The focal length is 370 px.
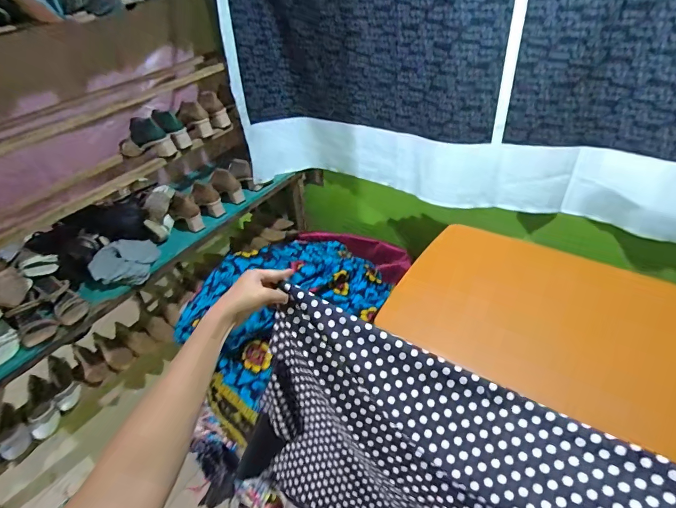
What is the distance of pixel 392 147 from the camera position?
1.42 m

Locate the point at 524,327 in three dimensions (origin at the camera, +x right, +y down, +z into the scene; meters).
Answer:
(0.382, 0.151, 0.761)

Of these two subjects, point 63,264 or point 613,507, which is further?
point 63,264

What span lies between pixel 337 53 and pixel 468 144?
58.1 cm

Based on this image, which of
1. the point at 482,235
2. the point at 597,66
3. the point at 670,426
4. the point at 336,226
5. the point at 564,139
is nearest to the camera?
the point at 670,426

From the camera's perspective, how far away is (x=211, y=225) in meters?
1.41

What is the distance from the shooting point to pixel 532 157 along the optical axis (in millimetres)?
1179

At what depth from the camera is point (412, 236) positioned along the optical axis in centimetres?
166.0

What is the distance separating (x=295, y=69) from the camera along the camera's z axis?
151.3 cm

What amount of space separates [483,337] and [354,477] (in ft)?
1.24

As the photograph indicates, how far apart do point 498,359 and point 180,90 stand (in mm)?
1480

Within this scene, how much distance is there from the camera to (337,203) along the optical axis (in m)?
1.87

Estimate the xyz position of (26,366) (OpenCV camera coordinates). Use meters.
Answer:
(-0.846, 0.307, 1.012)

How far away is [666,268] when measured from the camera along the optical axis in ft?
3.49

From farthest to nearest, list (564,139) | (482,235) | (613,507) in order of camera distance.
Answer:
(564,139), (482,235), (613,507)

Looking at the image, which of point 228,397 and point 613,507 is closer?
point 613,507

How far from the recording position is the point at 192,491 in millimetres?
1282

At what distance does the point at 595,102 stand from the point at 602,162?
0.639 ft

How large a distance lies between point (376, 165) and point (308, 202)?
0.49m

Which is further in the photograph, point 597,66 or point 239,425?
point 597,66

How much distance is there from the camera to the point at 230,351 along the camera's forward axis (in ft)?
2.86

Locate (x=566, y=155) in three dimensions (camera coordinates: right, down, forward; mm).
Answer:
(702, -303, 1142)

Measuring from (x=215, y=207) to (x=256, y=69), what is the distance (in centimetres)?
55.6
